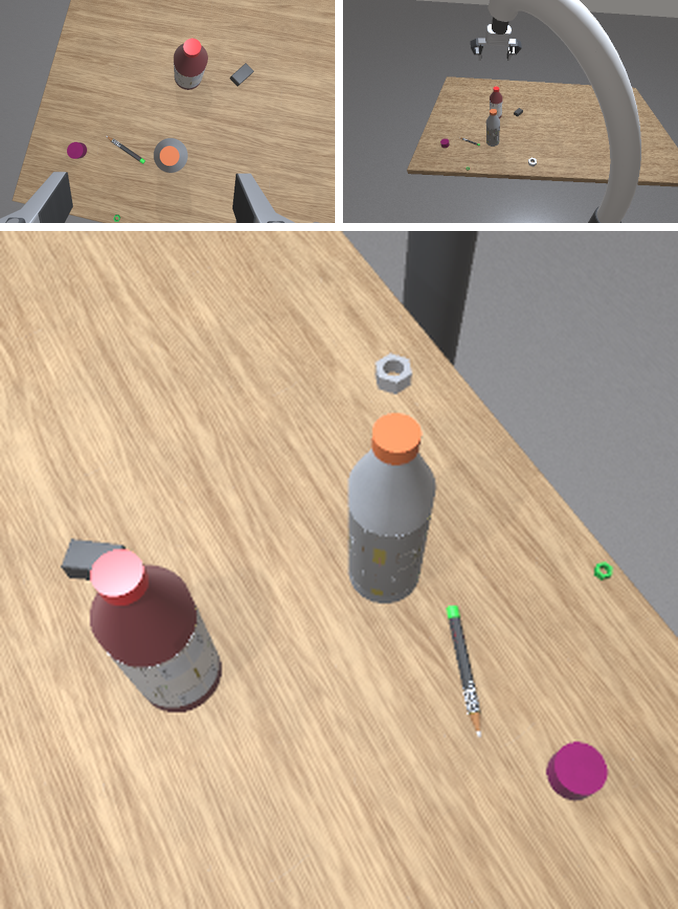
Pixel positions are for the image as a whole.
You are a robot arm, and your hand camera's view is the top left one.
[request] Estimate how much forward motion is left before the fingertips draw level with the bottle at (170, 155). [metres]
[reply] 0.223 metres.
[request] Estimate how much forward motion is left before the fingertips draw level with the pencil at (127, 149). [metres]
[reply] 0.383 metres.
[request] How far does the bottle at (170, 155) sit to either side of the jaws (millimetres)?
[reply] 11 millimetres to the right.
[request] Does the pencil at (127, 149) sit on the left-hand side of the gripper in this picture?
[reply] Yes.
